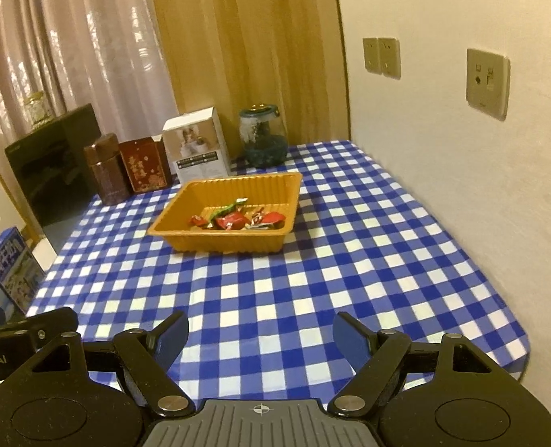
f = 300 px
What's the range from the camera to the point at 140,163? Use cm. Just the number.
76.9
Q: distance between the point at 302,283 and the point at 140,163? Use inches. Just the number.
22.9
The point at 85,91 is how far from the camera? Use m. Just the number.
1.402
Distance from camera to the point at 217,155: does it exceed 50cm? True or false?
true
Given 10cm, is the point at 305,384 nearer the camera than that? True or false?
false
